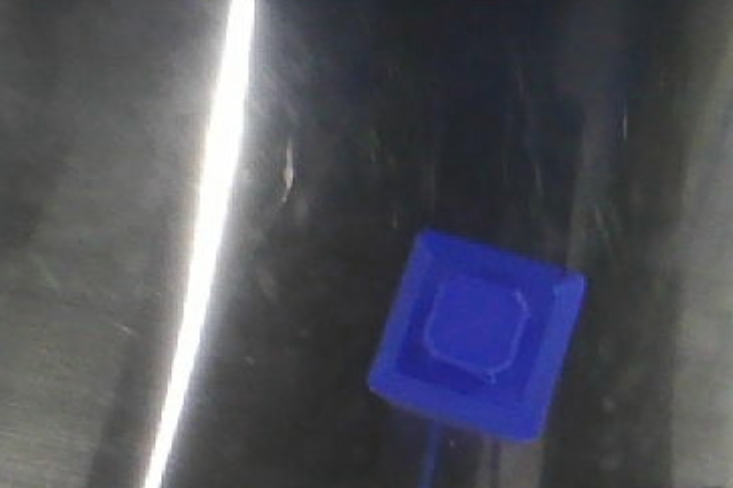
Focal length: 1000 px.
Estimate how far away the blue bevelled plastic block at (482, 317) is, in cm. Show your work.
True size: about 4.6 cm
Edge pixels: (449, 424), (503, 253)
Size in pixels = sqrt((503 - 449)^2 + (424 - 253)^2) = 179 px
Distance from the camera = focal length * true size / size in pixels = 1000 * 4.6 / 179 = 25.7 cm
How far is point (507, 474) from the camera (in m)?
0.314
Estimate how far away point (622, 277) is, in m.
0.322
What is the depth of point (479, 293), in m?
0.253
